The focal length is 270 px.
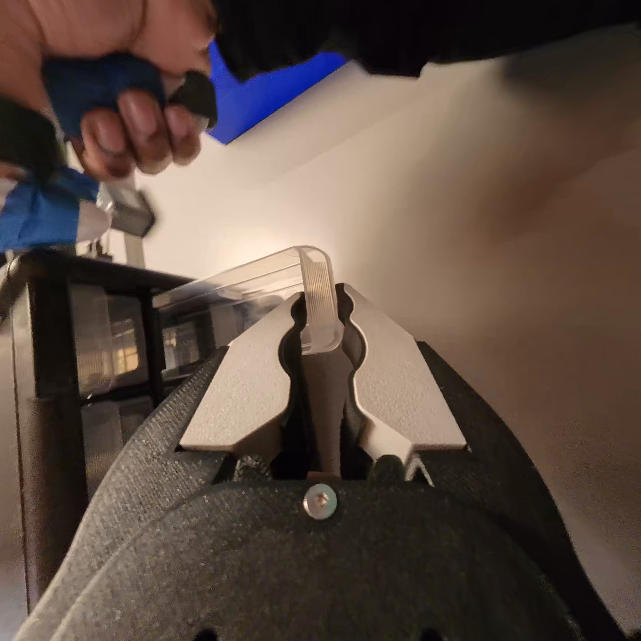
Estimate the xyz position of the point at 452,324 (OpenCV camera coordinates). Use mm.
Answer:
(117, 3, 238)

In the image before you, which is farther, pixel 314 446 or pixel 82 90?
pixel 314 446

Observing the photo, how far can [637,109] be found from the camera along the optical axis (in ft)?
0.631

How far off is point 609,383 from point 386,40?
0.890ft

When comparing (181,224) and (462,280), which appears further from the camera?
(181,224)

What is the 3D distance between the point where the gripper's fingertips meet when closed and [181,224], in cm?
33.5

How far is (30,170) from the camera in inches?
4.14

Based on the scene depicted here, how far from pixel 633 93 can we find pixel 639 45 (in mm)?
34

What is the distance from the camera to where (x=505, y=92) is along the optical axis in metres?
0.226

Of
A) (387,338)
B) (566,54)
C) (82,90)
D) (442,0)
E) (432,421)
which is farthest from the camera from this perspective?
(566,54)

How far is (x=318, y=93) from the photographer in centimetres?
30.1

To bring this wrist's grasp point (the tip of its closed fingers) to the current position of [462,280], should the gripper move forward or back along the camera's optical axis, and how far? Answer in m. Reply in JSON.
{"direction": "forward", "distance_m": 0.084}

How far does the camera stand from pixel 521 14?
157 millimetres

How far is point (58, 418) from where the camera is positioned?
0.110m

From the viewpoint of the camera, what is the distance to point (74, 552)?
1.87 inches

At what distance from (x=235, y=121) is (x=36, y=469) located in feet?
1.217

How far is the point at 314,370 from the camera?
0.964 ft

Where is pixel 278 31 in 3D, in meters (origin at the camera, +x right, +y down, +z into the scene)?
(-0.021, -0.146, 0.136)

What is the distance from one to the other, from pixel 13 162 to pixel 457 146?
292mm

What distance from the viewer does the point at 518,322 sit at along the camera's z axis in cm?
21.8

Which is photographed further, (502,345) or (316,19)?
(502,345)

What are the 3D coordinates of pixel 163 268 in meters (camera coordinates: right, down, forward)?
(-0.235, -0.078, 0.403)

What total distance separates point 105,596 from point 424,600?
4.7 centimetres

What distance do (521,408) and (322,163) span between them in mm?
302

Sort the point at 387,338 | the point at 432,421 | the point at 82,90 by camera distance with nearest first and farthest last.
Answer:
the point at 432,421 < the point at 387,338 < the point at 82,90

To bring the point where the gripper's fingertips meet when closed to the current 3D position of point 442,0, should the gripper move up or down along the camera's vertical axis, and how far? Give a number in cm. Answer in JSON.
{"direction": "up", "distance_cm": 16.0}

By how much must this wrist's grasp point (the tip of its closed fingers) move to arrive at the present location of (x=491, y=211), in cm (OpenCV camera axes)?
(14.5, -7.6, 7.6)
